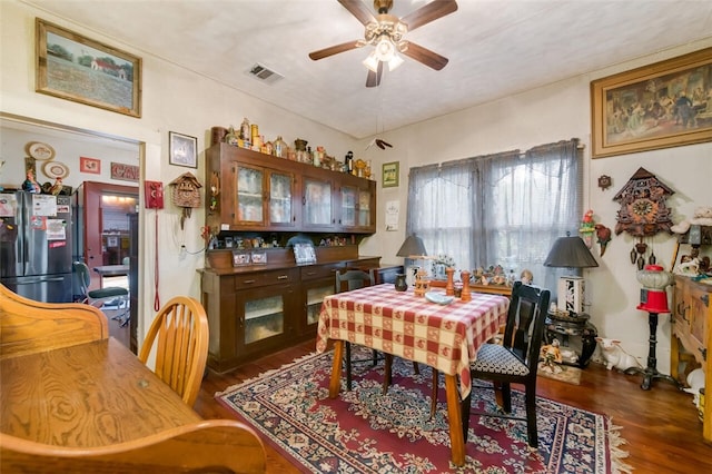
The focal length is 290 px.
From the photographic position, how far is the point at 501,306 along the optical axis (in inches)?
85.4

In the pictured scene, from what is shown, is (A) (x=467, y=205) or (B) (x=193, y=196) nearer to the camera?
(B) (x=193, y=196)

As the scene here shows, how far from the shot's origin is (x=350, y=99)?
3514 millimetres

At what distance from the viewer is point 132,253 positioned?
9.34 ft

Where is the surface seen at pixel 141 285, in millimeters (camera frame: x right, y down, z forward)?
(-1934, 437, 2643)

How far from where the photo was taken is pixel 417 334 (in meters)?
1.77

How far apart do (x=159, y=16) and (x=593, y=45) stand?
352 cm

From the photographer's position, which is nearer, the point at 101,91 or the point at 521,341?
the point at 521,341

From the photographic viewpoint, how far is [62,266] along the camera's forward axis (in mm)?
3965

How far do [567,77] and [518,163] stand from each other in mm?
931

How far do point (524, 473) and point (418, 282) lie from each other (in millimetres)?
1236

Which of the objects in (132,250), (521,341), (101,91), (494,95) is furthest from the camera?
(494,95)

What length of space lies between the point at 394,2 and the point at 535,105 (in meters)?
2.11

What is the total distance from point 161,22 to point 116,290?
3.69 meters

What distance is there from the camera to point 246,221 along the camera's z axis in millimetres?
3094

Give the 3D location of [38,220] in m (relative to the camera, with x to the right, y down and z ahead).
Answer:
(-4.04, -0.21, 3.73)

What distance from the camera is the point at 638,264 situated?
2703mm

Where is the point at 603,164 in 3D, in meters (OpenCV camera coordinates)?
(2.45, -0.72, 2.89)

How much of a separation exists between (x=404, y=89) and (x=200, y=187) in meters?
2.40

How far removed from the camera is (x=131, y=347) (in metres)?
3.01

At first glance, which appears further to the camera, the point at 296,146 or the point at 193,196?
the point at 296,146

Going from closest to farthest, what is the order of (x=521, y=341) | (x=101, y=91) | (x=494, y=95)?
(x=521, y=341), (x=101, y=91), (x=494, y=95)

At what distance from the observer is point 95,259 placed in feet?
16.0
